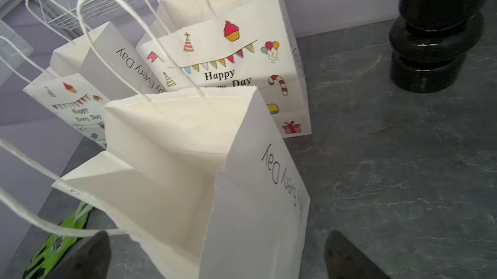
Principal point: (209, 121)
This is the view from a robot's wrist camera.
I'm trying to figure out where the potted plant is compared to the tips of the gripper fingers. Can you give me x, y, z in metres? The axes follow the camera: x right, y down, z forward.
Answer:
(0.287, -0.162, 0.204)
